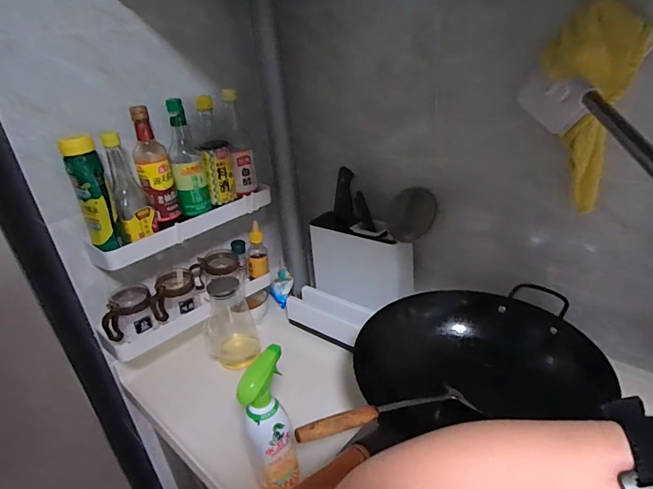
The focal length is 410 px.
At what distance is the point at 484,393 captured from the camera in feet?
2.07

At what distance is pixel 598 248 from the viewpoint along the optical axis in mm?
730

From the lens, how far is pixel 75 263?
77.2cm

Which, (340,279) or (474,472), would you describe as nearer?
(474,472)

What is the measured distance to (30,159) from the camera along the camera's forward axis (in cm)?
68.8

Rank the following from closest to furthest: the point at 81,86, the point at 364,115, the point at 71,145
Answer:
the point at 71,145, the point at 81,86, the point at 364,115

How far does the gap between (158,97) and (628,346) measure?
1008mm

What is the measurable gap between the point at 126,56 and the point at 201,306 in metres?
0.52

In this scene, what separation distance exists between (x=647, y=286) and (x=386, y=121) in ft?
1.94

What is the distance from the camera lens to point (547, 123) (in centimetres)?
63.9

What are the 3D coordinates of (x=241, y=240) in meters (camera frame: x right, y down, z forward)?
(-0.206, -0.009, 0.980)

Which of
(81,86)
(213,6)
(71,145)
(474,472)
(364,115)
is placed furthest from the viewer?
(364,115)

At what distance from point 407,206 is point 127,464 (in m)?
1.04

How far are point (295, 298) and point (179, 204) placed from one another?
1.201 ft

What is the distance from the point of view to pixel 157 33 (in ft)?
2.68

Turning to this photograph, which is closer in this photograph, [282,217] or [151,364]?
[151,364]

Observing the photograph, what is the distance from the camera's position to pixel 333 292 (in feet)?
3.38

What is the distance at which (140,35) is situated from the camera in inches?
31.47

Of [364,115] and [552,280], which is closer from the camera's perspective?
[552,280]

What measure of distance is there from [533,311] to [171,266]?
718mm

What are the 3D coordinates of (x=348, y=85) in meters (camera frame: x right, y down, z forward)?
(0.047, -0.358, 0.935)

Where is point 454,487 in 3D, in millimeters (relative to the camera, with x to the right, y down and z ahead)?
(72, 138, 235)

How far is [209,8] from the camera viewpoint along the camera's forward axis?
2.789 ft
